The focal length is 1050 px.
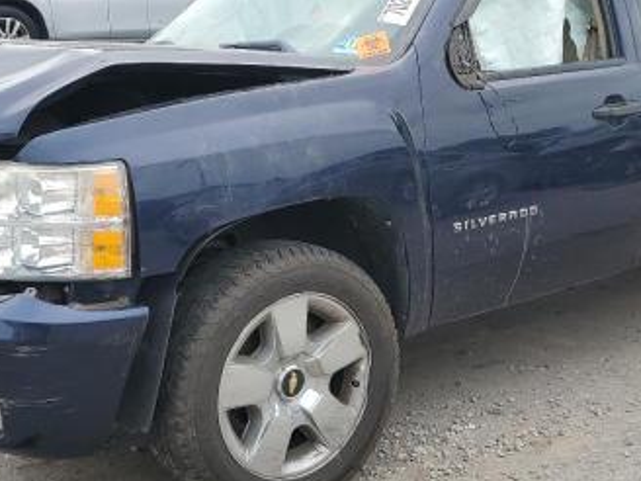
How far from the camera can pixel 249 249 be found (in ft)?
10.3

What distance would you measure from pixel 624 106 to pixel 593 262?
0.62 meters

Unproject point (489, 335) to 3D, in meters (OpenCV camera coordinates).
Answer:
(0.79, 0.44, 4.90)

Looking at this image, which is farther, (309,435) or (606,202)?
(606,202)

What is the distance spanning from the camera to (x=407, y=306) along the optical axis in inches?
138

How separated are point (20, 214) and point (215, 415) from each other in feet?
2.54

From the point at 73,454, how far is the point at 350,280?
0.95 m

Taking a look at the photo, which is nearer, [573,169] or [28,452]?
[28,452]

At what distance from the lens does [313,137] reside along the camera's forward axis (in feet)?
10.2

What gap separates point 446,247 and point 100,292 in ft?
4.05

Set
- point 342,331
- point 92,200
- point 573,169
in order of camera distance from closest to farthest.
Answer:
1. point 92,200
2. point 342,331
3. point 573,169

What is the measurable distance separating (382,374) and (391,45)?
3.54ft

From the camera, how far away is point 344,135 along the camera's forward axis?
3183 mm

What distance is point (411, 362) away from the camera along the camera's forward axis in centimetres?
457

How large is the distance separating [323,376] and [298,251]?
39 cm

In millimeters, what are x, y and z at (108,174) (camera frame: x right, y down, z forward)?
(-547, -169, 2727)

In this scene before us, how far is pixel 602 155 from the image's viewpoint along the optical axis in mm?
3952

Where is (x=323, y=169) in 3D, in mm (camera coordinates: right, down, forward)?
(9, -211, 3121)

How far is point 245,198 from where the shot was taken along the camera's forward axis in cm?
296

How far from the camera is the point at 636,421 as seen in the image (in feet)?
12.8

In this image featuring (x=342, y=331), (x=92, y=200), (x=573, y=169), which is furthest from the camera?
(x=573, y=169)

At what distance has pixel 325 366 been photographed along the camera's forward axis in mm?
3197

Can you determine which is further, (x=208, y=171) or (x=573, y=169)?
(x=573, y=169)
